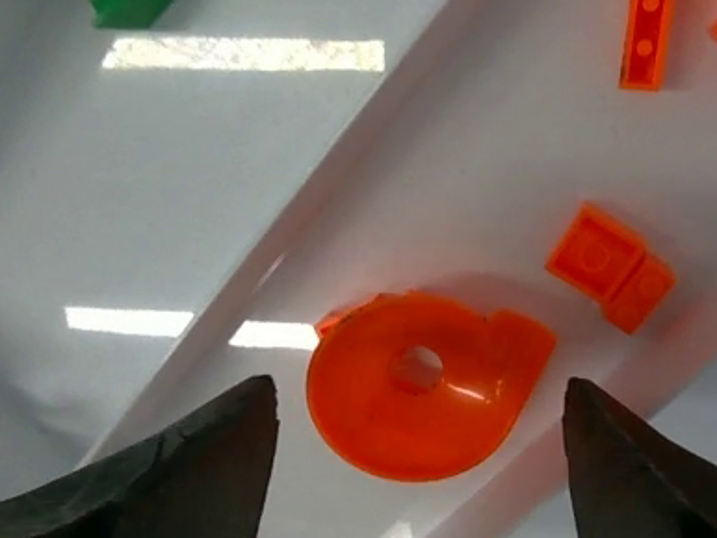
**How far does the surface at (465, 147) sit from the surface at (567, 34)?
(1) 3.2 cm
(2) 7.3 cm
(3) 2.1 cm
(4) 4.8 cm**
(1) 3.2 cm

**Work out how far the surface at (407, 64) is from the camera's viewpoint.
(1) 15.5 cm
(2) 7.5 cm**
(1) 15.5 cm

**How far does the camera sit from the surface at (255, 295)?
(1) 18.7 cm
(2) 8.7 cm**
(1) 18.7 cm

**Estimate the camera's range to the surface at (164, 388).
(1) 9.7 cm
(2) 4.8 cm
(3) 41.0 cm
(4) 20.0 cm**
(4) 20.0 cm

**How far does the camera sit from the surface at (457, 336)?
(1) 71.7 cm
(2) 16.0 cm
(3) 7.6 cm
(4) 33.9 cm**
(2) 16.0 cm

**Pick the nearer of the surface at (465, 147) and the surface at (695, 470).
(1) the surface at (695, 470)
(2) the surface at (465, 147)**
(1) the surface at (695, 470)

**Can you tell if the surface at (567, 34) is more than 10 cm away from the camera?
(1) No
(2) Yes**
(2) Yes

